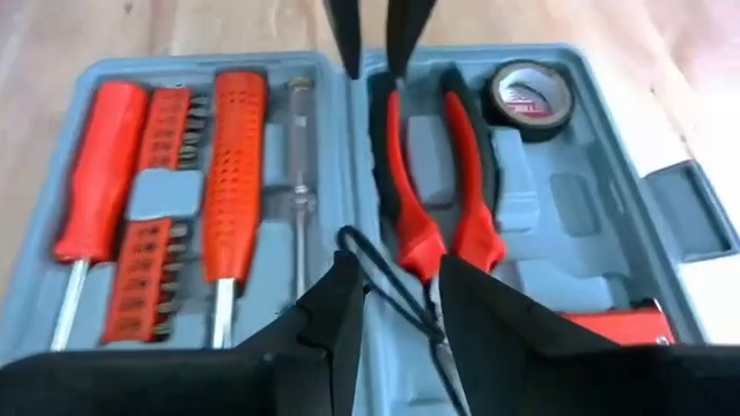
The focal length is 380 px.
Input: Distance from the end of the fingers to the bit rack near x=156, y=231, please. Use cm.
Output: 10.8
